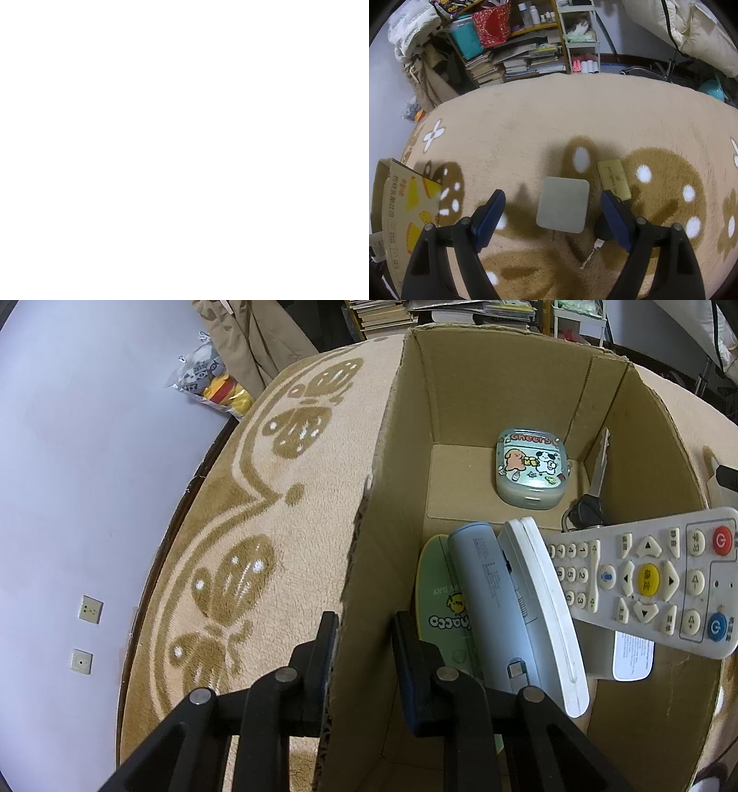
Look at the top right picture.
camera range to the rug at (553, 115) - 0.20 meters.
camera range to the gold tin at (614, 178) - 0.14 meters.
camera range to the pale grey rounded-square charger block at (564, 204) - 0.12 meters.
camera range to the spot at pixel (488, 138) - 0.21 meters.
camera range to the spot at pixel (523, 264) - 0.12 meters.
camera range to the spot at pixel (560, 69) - 0.81 meters.
